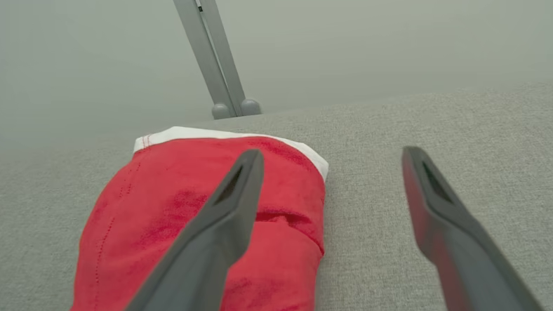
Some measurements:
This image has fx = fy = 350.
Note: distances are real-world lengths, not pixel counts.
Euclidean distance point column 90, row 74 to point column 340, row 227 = 0.726 metres
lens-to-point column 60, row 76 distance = 0.790 metres
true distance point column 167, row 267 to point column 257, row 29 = 0.660 metres
